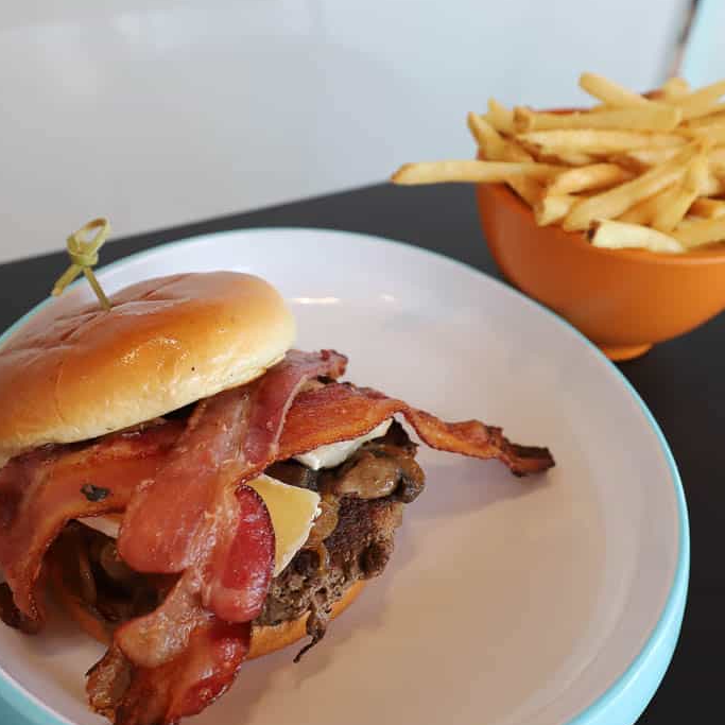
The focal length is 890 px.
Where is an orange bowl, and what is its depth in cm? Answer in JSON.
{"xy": [619, 277], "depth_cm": 35.2}
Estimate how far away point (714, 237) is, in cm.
34.5
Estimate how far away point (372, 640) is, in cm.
29.0
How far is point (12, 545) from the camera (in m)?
0.258
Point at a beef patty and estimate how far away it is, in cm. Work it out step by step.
Position in the image: (300, 582)
Endpoints: (2, 616), (415, 497)
Size in pixels = √((415 − 2)² + (616 − 497)²) = 430 px
Physical size ≈ 13.5 cm
Distance = focal length × physical size ÷ size in pixels = 890 × 13.5 ÷ 430 = 27.9 cm
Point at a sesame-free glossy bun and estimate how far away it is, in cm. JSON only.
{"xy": [126, 361], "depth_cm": 26.2}
